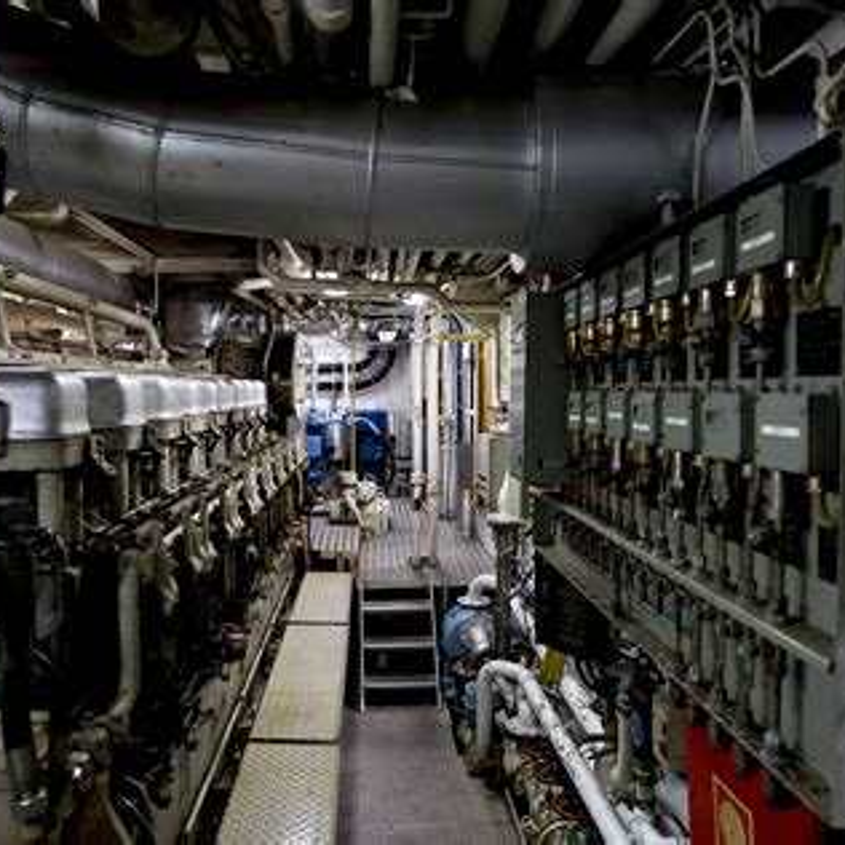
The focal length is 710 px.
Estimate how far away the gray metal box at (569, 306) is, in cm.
258.4
